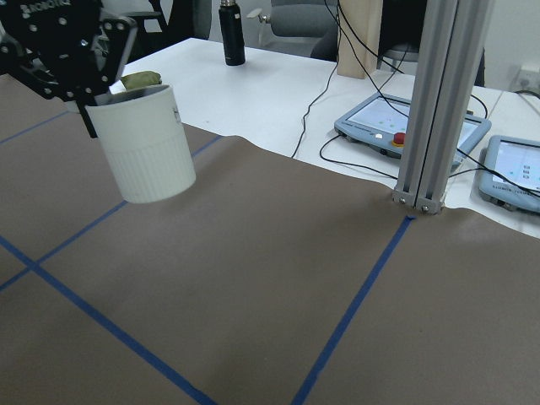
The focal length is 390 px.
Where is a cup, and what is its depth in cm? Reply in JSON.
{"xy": [145, 152], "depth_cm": 39.6}
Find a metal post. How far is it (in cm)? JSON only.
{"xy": [439, 101], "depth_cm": 46.5}
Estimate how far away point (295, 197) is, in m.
0.61
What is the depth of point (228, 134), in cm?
98.9
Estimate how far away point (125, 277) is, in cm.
51.0
